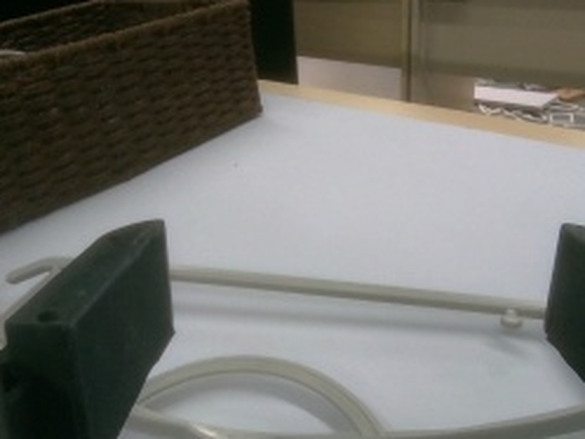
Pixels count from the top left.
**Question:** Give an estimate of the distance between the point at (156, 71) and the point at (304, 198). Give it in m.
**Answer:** 0.183

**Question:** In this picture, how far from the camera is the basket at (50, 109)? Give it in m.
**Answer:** 0.402

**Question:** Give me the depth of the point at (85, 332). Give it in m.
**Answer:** 0.068

